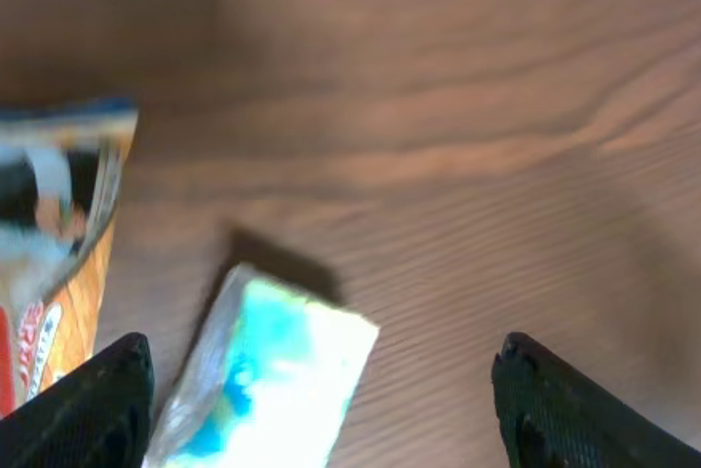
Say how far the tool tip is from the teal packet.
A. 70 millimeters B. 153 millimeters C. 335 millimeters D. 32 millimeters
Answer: A
